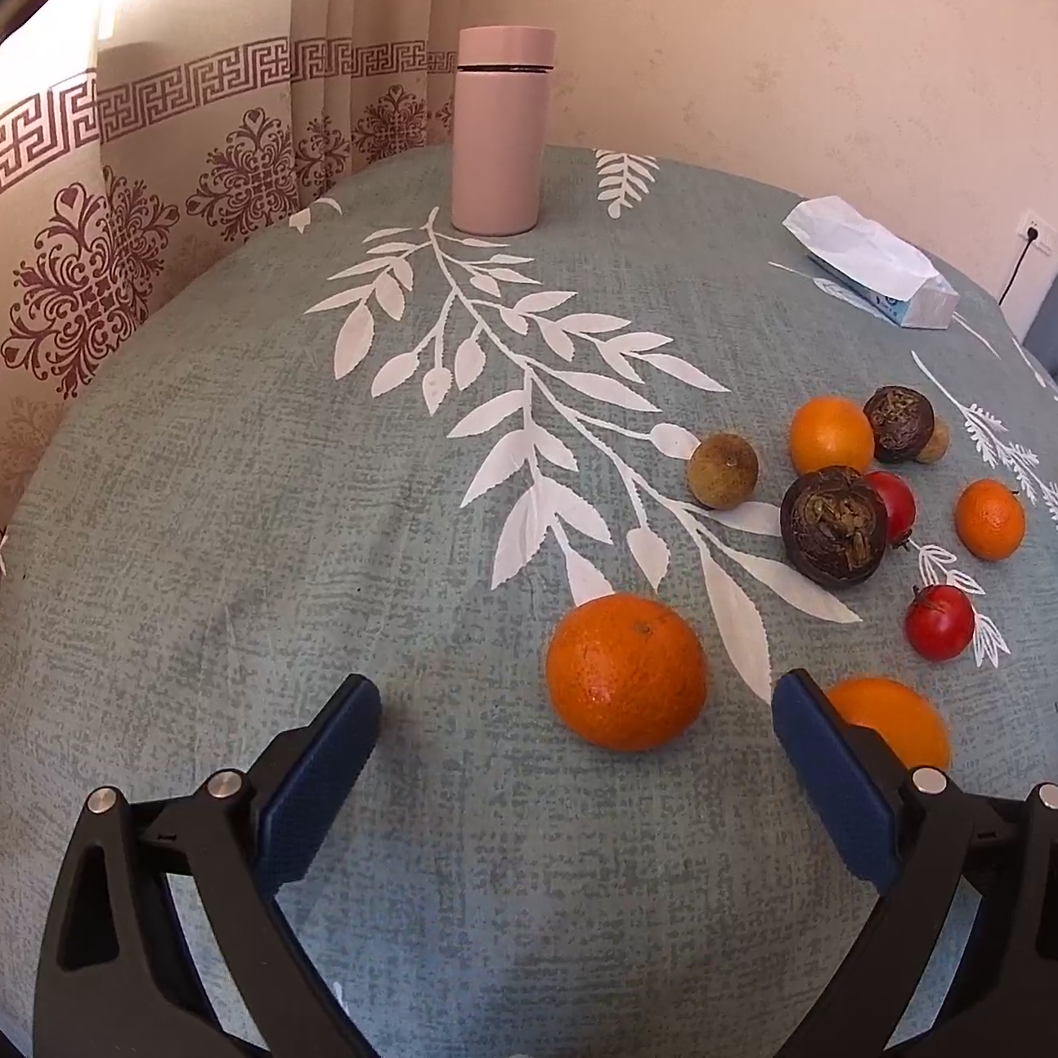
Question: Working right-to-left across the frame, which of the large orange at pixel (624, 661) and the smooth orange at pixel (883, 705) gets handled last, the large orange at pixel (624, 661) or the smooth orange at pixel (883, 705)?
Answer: the large orange

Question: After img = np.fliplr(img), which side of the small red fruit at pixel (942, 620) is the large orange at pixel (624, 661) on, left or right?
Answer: right

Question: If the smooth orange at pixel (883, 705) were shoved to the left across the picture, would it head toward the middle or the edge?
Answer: the middle

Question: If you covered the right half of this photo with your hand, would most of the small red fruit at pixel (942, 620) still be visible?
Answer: no

